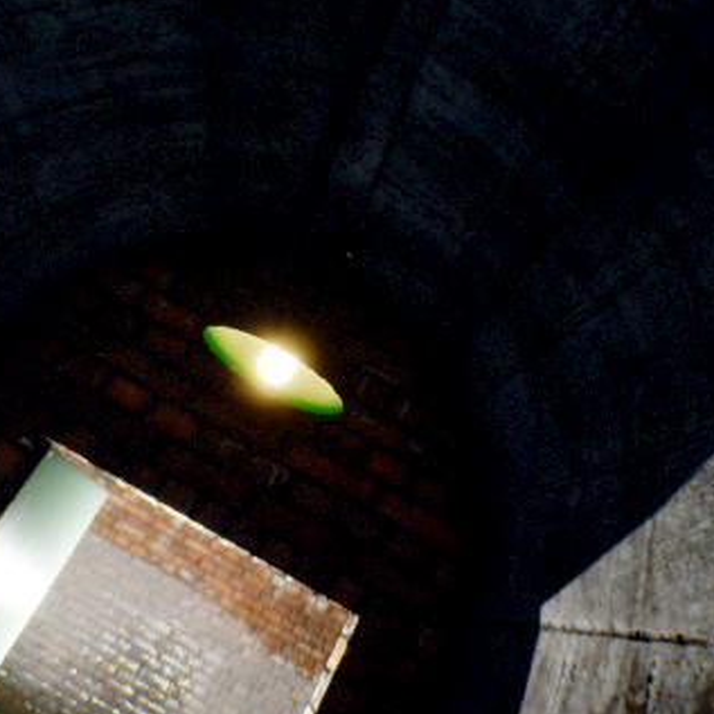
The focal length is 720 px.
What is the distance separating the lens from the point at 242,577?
6689 mm

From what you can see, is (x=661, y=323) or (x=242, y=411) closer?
(x=661, y=323)

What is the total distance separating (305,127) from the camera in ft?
5.97

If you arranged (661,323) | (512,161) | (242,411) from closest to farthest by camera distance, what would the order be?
(661,323)
(512,161)
(242,411)

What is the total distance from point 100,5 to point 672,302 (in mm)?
1234

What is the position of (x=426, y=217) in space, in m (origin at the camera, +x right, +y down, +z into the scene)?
(0.18, -0.38, 1.93)

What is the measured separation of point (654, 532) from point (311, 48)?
1196mm

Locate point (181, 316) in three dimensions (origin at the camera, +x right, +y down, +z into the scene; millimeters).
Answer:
(-583, -141, 2345)

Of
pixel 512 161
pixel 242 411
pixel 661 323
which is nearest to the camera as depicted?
pixel 661 323

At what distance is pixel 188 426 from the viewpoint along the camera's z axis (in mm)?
2241

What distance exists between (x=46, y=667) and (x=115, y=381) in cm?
511

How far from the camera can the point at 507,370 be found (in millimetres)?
2021

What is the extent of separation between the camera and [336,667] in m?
2.08

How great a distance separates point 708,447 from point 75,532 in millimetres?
2585

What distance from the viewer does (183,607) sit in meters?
6.56

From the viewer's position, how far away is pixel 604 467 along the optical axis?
61.2 inches

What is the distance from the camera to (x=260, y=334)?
177cm

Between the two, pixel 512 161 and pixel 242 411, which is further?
pixel 242 411

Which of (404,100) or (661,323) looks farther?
(404,100)

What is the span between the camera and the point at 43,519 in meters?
2.53

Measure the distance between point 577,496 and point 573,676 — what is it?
38 centimetres

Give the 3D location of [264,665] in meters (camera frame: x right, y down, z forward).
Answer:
(-0.83, 2.68, 6.53)

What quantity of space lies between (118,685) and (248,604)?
4.12ft
